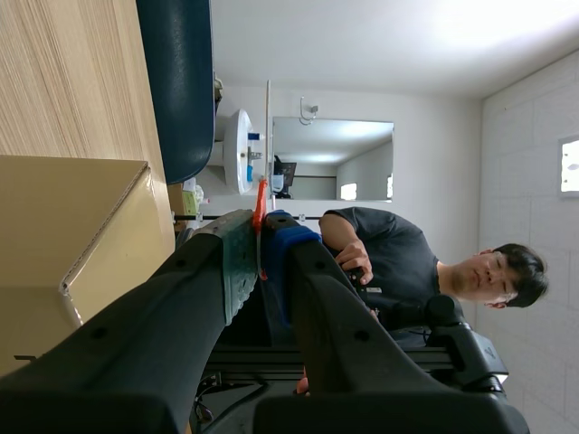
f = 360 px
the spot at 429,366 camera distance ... 866 millimeters
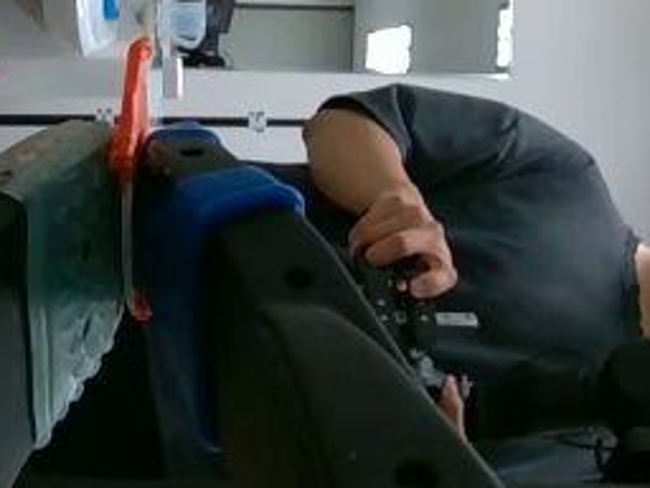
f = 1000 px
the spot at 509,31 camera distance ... 2709 millimeters
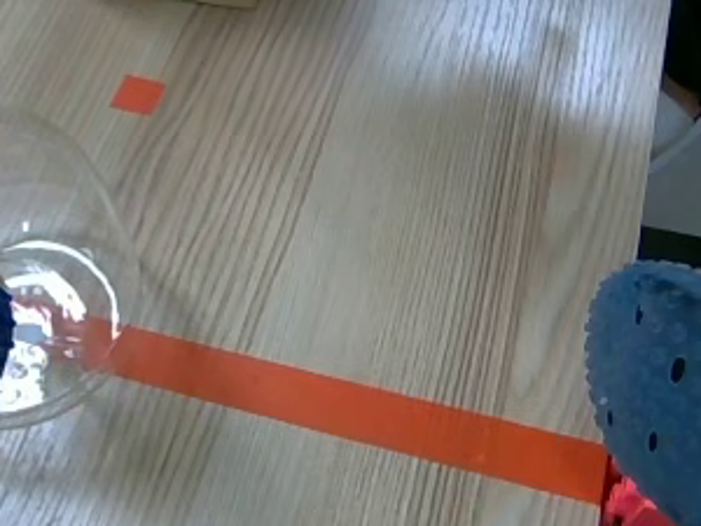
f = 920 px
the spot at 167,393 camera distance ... 316 millimeters
